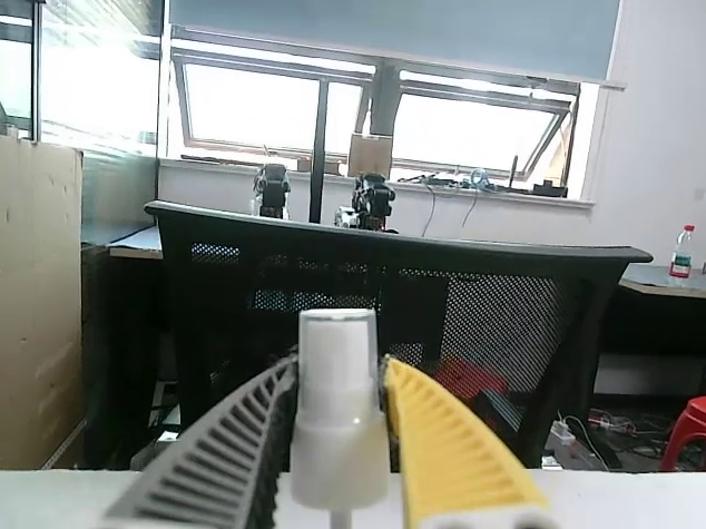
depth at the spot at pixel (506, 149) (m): 2.28
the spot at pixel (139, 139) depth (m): 1.72
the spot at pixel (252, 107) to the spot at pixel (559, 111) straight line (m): 1.34
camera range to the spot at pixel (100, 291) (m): 1.37
